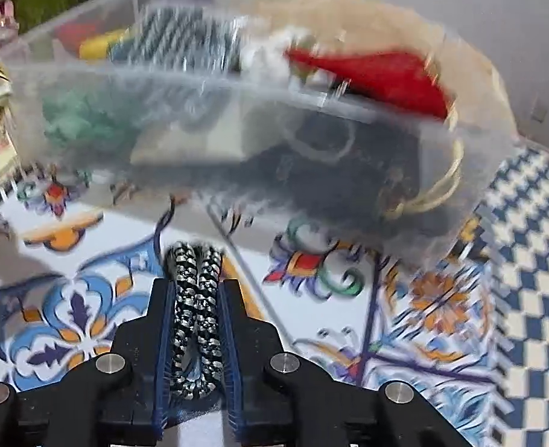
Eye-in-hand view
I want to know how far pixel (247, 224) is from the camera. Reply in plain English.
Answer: 0.183 metres, roughly.
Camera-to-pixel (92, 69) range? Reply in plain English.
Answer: Around 0.136 metres.
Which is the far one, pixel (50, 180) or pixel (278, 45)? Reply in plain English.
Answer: Pixel (50, 180), I'd say.
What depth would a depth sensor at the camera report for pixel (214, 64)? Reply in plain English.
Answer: Approximately 0.177 metres.
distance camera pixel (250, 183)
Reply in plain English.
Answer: I'd say 0.168 metres.
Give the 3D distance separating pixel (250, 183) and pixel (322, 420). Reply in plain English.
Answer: It's about 0.120 metres.
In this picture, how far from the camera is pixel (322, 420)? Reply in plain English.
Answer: Close to 0.064 metres.
